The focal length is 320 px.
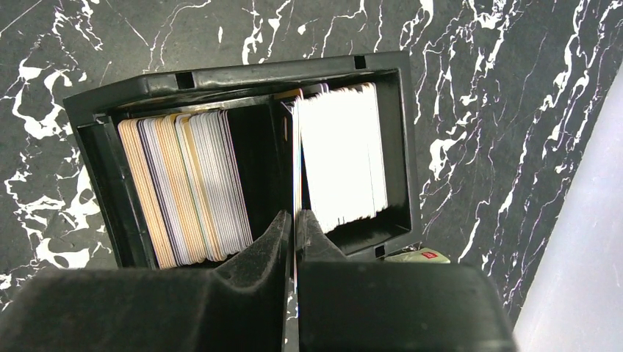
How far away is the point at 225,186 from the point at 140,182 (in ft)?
0.143

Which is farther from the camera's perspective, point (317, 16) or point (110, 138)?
point (317, 16)

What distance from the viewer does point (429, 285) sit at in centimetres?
3.2

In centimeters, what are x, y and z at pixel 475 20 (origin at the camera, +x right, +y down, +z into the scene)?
(15.5, -15.1, 29.9)

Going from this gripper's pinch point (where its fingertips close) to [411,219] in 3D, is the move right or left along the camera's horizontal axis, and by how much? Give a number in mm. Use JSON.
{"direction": "right", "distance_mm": 73}

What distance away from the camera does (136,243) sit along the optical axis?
0.173 m

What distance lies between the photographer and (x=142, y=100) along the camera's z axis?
0.134 metres

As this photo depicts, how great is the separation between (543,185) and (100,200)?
45.4cm

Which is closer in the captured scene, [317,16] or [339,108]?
[339,108]

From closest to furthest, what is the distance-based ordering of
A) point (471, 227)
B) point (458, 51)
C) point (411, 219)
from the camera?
point (411, 219), point (458, 51), point (471, 227)

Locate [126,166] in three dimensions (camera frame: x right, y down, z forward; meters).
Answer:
(-0.095, -0.007, 0.162)

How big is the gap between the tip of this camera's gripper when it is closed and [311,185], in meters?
0.041

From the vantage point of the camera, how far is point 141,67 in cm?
19.5

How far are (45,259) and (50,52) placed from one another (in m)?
0.122

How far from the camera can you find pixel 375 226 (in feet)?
0.708

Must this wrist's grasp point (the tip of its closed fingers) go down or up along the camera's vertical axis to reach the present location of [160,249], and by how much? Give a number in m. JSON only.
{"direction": "down", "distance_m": 0.022}

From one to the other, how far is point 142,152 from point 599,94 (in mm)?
526

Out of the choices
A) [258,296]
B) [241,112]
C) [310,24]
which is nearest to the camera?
[258,296]

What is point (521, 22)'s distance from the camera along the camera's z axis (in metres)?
0.326

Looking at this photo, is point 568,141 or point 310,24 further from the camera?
point 568,141

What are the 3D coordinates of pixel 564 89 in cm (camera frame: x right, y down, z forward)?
(30.0, -10.7, 37.4)

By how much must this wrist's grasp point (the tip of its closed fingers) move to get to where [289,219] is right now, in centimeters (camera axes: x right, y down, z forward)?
(-0.2, 0.0, -1.3)

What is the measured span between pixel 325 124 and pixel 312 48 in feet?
0.280

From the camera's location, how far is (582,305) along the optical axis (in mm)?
394

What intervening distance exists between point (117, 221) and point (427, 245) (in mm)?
271

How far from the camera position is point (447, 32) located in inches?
11.35

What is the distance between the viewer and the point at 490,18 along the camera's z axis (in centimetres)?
30.7
